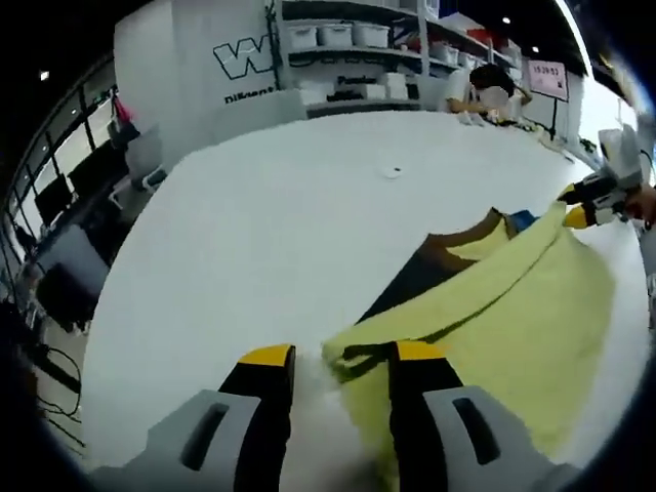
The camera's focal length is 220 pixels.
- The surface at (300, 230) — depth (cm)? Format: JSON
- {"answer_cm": 22.1}
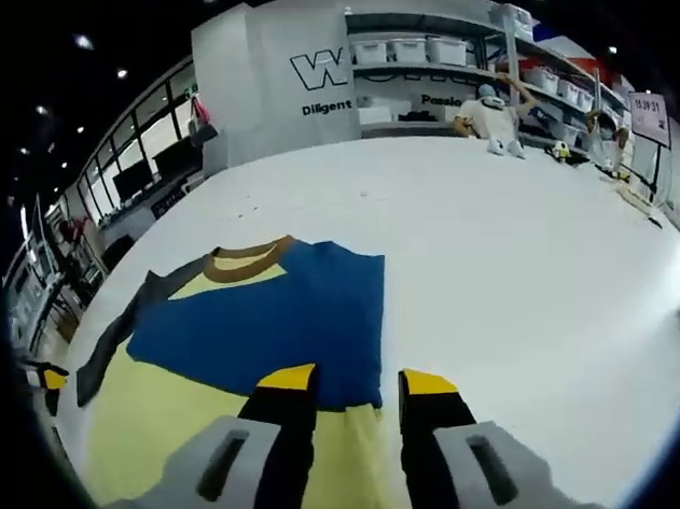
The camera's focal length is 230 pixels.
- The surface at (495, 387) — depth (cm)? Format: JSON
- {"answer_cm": 10.6}
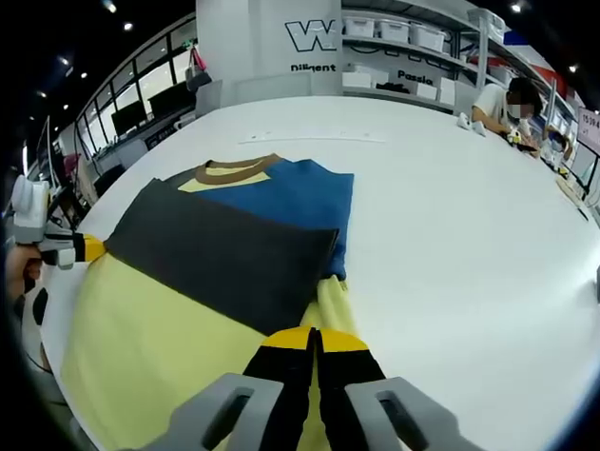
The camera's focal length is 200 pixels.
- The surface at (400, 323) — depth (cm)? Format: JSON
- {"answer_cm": 11.1}
